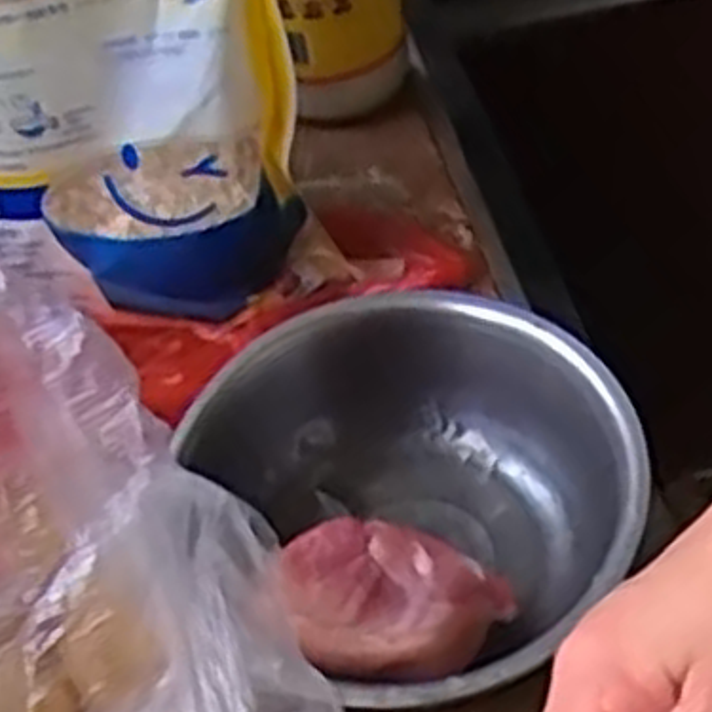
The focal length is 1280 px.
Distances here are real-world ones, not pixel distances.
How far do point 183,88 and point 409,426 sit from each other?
0.169 m

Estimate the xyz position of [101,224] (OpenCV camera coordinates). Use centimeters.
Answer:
(-10.9, -5.6, 56.1)

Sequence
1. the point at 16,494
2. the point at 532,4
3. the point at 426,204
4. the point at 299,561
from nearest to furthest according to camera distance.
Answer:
the point at 16,494
the point at 299,561
the point at 426,204
the point at 532,4

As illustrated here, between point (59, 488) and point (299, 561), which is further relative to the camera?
point (299, 561)

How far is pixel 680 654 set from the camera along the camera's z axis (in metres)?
0.310

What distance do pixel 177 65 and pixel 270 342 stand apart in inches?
4.55

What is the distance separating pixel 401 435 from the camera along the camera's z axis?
0.554 metres

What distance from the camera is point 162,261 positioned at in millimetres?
570

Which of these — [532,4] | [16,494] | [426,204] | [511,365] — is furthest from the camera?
[532,4]

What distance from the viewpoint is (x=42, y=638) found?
38.6 cm

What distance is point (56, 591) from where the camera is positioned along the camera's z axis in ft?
1.276

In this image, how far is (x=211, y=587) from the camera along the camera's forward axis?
0.410m

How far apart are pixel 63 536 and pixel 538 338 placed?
0.658ft

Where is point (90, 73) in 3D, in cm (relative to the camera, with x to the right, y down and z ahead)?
(-10.5, -11.2, 52.2)

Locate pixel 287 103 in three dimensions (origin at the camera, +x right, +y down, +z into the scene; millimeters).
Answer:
(-29, -107, 550)

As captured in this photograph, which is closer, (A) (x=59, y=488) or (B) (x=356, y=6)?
(A) (x=59, y=488)

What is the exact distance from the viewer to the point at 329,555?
454 mm

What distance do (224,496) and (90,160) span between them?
174 mm

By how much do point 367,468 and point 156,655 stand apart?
6.79 inches

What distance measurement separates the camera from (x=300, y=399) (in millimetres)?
533

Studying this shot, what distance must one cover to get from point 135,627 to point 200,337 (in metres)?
0.234

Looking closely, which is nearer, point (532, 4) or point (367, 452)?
point (367, 452)

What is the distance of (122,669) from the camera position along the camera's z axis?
391 millimetres
